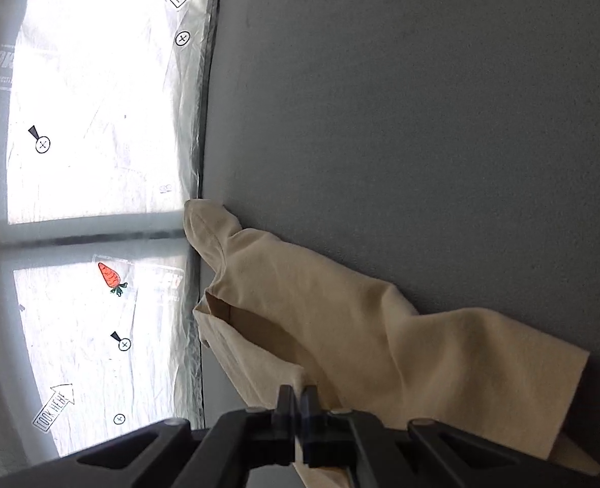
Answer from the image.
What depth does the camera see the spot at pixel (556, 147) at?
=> 0.120 meters
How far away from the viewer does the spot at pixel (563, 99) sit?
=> 0.114 meters
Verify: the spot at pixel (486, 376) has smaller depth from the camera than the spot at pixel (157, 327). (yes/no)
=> yes
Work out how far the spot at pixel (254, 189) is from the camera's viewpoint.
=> 0.415 meters
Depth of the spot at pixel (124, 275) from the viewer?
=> 0.640 meters
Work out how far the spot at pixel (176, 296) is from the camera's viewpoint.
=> 0.707 meters
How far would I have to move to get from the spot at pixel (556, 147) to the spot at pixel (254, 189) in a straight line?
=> 0.331 meters
